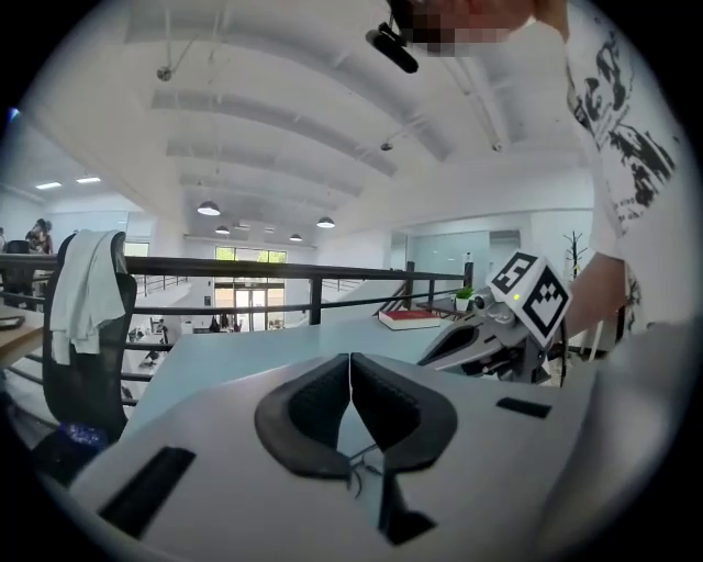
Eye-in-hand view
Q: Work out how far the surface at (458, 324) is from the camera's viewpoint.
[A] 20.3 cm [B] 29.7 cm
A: A
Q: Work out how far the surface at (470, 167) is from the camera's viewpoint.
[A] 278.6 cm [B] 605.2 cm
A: A
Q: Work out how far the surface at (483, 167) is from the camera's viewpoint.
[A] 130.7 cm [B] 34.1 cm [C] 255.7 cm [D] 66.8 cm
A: C
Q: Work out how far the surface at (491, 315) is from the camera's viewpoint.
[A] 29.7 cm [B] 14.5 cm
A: B
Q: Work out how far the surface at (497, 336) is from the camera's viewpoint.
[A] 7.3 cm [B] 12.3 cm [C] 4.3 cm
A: B
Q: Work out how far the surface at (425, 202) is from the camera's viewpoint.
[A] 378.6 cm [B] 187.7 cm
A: A
